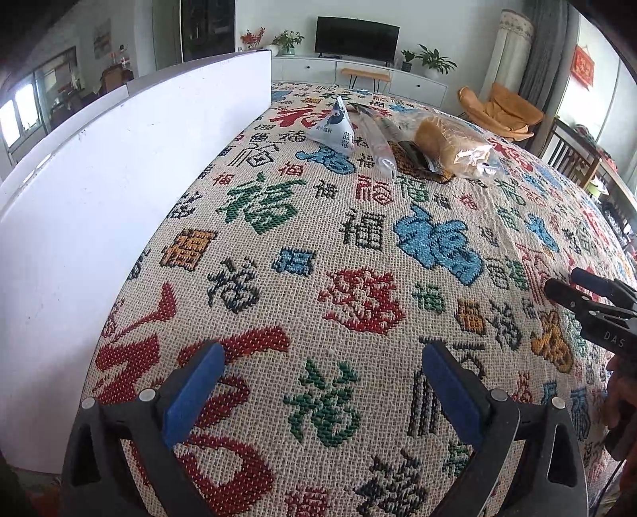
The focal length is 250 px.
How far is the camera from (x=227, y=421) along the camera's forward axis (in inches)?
3.57

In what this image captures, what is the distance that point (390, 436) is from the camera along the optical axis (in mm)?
92

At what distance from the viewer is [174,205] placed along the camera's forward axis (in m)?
0.169

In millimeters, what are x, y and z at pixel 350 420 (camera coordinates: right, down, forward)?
(13, 67, 97)

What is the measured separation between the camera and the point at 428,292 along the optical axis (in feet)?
0.458

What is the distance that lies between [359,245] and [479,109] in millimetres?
2124

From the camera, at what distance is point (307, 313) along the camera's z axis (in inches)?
4.97

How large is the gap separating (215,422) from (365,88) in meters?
2.762

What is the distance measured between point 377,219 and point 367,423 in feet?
0.440

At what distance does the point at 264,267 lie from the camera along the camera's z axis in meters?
0.140

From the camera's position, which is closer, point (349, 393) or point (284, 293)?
point (349, 393)

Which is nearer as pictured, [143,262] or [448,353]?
[448,353]

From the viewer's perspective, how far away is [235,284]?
133 mm

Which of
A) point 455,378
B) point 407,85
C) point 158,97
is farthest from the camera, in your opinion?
point 407,85

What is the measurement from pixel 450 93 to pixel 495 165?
259.6 cm

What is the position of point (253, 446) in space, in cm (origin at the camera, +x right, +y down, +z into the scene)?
(-3.1, 7.6, 8.6)

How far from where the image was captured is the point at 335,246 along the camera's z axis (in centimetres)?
15.4

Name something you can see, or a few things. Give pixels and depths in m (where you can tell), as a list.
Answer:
- black packet (414, 157): 0.212 m
- white box wall (120, 179)
- long clear packet (376, 139)
- patterned tablecloth (358, 247): 0.155 m
- bagged bread loaf (446, 145): 0.200 m
- white triangular packet (337, 127): 0.211 m
